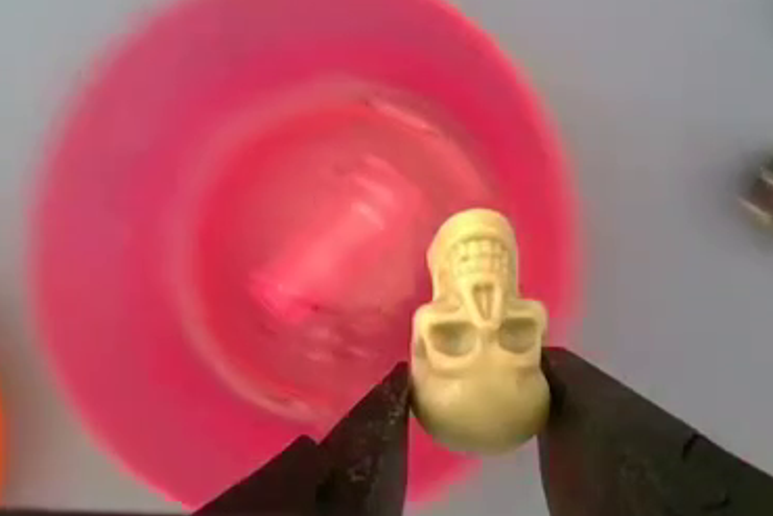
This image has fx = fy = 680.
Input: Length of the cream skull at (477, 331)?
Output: 3.7 cm
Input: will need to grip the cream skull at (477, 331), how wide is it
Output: 2.0 cm
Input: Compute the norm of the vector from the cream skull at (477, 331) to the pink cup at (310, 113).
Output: 10.6 cm
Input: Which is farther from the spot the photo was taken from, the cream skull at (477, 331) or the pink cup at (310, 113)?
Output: The pink cup
